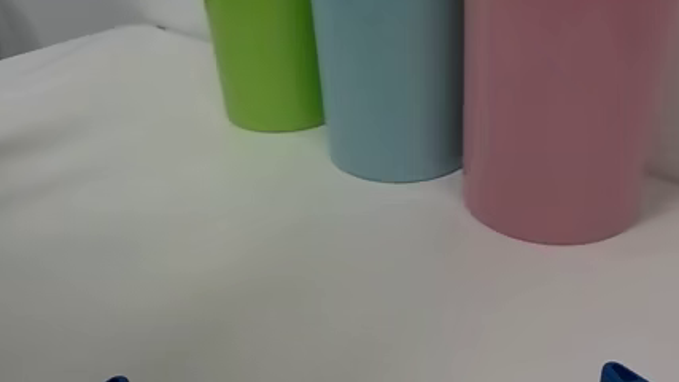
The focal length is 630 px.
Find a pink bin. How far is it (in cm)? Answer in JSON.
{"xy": [566, 53], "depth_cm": 41.0}
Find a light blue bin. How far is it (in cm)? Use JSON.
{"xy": [385, 3], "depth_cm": 49.7}
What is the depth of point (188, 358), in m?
0.411
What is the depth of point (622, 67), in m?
0.413
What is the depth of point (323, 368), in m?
0.398
